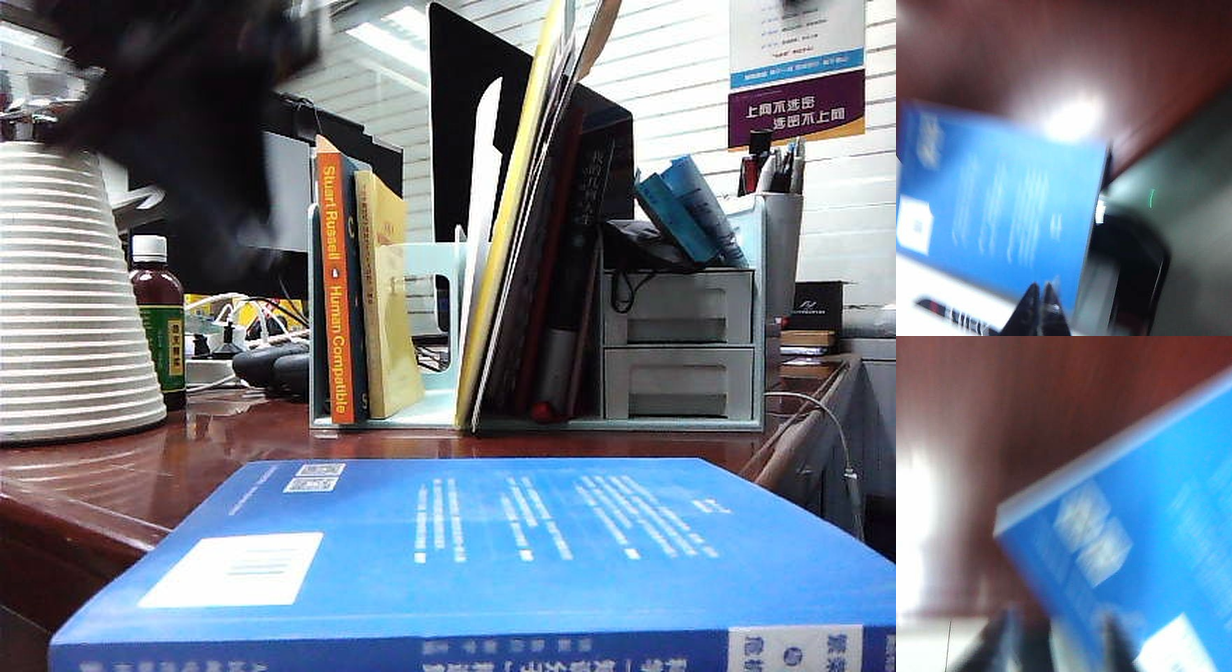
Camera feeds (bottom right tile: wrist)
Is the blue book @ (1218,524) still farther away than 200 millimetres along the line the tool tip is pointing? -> No
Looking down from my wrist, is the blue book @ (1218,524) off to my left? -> No
